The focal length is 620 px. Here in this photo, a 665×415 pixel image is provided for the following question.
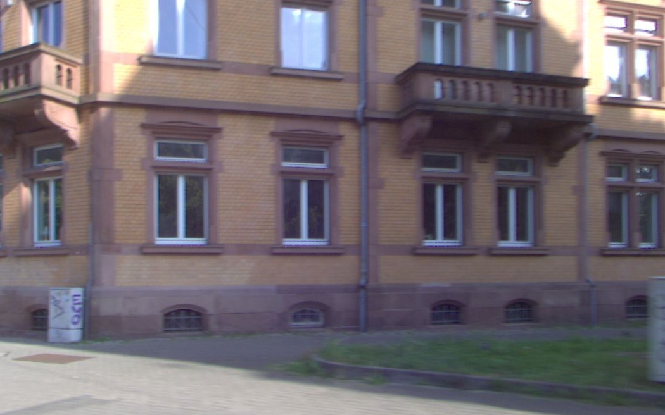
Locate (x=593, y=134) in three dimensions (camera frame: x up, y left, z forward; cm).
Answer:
(168, -635, 1597)

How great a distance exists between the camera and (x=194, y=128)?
1279cm

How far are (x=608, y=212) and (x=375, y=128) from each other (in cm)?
667

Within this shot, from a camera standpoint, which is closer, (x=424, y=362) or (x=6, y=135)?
(x=424, y=362)

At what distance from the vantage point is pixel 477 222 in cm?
1479

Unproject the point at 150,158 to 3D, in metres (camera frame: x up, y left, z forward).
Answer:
(0.96, 3.72, 12.53)

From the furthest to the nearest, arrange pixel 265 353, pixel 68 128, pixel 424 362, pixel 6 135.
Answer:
pixel 6 135
pixel 68 128
pixel 265 353
pixel 424 362

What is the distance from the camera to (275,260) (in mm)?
13194

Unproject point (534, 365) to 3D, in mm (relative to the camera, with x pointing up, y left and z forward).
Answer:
(-1819, -2391, 7453)

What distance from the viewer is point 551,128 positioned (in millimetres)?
15452

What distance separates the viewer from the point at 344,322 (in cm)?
1353

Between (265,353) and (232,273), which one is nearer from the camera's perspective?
(265,353)

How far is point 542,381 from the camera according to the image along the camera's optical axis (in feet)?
21.8

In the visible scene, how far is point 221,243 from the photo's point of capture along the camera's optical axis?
42.1 feet

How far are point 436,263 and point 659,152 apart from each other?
7.15m

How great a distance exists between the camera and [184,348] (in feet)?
34.6

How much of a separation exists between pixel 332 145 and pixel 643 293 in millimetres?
8985

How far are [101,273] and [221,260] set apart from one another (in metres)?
2.41

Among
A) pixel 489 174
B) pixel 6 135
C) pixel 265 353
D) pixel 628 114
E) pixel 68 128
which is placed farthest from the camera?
pixel 628 114

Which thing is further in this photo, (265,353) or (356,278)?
(356,278)

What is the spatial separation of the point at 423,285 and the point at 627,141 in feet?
22.6

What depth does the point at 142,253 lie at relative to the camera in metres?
12.3

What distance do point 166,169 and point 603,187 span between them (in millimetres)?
10847
